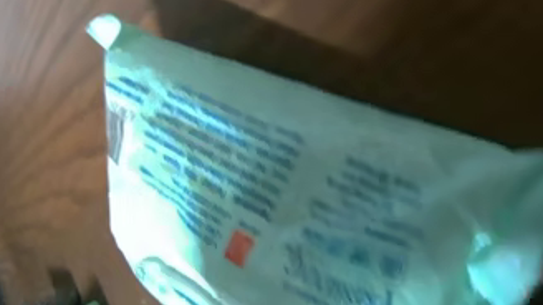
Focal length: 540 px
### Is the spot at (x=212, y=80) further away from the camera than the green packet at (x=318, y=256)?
Yes.

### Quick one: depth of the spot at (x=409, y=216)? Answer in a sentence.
The spot at (x=409, y=216) is at a depth of 3.1 in.

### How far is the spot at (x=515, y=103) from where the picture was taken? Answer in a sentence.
From the viewpoint of this photo, the spot at (x=515, y=103) is 3.2 in away.

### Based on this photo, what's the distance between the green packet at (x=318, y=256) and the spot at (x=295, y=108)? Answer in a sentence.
Going straight from the green packet at (x=318, y=256) to the spot at (x=295, y=108) covers 1.1 in.

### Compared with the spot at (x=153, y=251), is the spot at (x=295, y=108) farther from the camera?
No.

